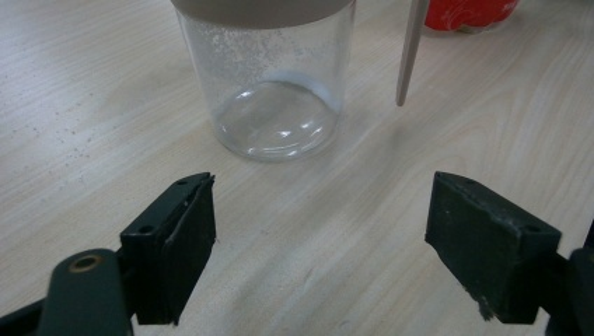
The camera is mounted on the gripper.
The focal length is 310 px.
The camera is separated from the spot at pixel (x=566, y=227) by 14.0 cm.
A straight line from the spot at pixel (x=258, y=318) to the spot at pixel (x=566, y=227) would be 14.5 cm long.
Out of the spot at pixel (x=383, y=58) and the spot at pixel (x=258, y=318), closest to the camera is the spot at pixel (x=258, y=318).
